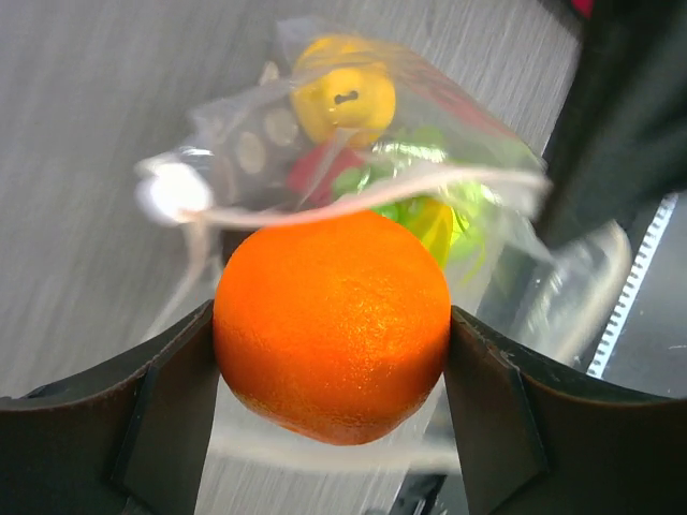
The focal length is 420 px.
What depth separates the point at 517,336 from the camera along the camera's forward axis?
404 millimetres

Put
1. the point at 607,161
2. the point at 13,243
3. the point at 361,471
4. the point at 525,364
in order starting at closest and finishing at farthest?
the point at 525,364 < the point at 607,161 < the point at 13,243 < the point at 361,471

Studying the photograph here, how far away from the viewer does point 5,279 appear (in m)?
0.289

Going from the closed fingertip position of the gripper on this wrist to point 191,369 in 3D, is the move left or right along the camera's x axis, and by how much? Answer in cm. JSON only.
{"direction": "left", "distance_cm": 3.6}

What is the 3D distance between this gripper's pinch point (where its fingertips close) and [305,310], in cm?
4.4

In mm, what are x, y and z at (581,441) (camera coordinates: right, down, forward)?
(35, 27, 62)

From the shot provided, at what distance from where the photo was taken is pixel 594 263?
41.4 centimetres

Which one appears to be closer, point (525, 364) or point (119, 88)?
point (525, 364)

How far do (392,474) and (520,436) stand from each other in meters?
0.347

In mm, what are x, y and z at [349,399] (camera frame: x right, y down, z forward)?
(1, 35, 105)

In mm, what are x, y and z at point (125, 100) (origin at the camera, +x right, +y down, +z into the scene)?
(-155, -113, 294)

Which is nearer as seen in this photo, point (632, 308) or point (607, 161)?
point (607, 161)

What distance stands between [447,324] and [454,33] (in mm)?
313

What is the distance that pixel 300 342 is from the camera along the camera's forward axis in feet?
0.343

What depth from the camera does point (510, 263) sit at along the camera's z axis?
0.397m

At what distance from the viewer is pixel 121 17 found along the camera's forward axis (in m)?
0.288

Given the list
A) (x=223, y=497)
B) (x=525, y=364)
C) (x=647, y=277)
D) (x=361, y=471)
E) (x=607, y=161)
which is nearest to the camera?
(x=525, y=364)

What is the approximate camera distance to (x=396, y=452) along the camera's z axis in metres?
0.386

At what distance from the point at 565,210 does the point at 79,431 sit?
13.0cm

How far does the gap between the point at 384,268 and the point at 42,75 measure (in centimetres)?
29.9

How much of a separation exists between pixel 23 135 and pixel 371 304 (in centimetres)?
29.9

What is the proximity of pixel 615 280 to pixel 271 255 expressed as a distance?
428 millimetres

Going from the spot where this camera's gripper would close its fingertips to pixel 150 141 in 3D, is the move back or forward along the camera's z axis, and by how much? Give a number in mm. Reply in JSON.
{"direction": "forward", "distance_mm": 153}

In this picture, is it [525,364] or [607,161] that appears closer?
[525,364]

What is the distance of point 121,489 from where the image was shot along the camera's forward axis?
0.244ft

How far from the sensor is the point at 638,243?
1.394 feet

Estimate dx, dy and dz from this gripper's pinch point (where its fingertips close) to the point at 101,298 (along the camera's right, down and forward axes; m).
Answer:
(-0.175, 0.010, 0.157)
